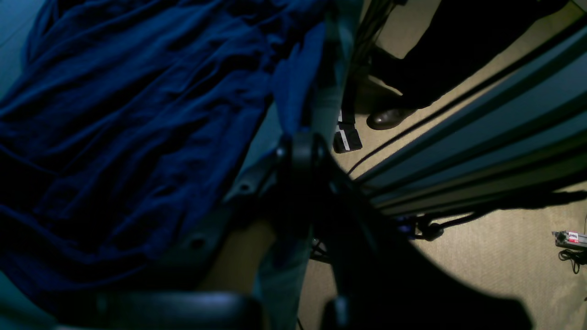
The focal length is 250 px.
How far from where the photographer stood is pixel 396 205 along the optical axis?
28.9 cm

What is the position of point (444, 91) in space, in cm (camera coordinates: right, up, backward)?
(60.1, 31.3, -102.2)

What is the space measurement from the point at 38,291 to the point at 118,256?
0.078 m

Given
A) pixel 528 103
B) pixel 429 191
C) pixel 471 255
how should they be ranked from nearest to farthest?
pixel 528 103 → pixel 429 191 → pixel 471 255

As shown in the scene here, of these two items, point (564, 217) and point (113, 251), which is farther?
point (564, 217)

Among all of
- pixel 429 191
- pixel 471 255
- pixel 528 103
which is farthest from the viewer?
pixel 471 255

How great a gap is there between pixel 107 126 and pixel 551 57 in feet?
1.282

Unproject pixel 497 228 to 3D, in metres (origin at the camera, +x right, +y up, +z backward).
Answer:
(0.917, -0.281, -1.138)

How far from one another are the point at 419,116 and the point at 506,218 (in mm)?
626

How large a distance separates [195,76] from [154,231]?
0.188 m

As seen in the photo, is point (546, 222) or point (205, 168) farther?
point (546, 222)

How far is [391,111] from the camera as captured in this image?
1.242 metres

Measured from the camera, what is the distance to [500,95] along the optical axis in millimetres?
168

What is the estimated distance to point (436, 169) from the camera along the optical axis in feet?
0.711

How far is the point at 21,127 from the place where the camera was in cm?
27.1

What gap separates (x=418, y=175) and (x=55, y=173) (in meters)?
0.375

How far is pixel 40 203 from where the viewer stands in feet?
0.837

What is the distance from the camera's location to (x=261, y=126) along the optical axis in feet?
1.000

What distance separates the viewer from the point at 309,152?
0.338 ft

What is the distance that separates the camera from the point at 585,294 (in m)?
1.098

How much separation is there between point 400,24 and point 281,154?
162.9 cm

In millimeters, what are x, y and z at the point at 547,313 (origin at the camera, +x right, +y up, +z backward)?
(1089, -638, -1063)

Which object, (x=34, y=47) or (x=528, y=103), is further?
(x=34, y=47)
